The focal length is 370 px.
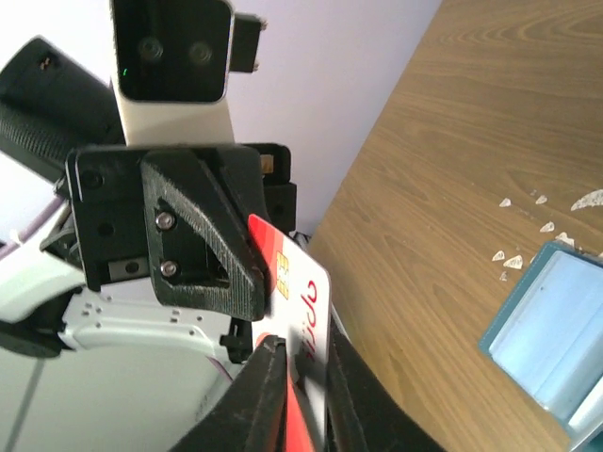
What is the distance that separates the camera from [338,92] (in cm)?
65.3

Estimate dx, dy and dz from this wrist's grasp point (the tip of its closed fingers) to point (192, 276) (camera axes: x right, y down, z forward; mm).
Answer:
(-46, -13, 56)

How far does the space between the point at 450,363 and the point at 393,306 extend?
10.8 centimetres

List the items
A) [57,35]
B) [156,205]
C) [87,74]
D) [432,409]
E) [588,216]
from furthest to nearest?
[57,35]
[432,409]
[588,216]
[87,74]
[156,205]

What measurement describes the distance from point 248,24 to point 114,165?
78mm

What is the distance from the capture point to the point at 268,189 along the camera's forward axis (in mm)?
195

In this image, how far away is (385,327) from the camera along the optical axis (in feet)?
1.409

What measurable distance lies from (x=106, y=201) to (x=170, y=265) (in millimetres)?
36

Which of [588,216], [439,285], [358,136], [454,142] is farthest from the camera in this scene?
[358,136]

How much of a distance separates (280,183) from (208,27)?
80 mm

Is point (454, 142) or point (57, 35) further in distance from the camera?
point (57, 35)

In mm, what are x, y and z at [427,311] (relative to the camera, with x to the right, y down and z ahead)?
(128, 86, 380)

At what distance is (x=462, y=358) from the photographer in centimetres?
32.3

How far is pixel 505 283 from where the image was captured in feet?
1.021

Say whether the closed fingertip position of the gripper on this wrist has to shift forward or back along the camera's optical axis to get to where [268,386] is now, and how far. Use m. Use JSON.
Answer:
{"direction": "back", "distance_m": 0.030}

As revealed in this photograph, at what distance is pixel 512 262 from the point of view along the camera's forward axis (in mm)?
313

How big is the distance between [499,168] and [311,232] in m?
0.443

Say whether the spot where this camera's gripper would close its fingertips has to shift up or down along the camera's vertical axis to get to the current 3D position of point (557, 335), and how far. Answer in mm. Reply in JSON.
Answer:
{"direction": "down", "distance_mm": 40}

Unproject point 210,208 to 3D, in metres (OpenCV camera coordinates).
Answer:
(-0.030, -0.006, 0.120)

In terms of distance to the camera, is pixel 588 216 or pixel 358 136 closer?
pixel 588 216

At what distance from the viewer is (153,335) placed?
0.427 meters

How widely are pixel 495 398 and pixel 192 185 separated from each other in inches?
11.25

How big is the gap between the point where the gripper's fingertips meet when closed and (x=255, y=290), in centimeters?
2.2

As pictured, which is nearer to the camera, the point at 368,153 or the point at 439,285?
the point at 439,285

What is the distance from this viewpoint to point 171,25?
0.135 m

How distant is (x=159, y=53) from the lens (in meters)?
0.139

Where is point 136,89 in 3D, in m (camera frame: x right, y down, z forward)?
(-0.068, -0.056, 0.149)
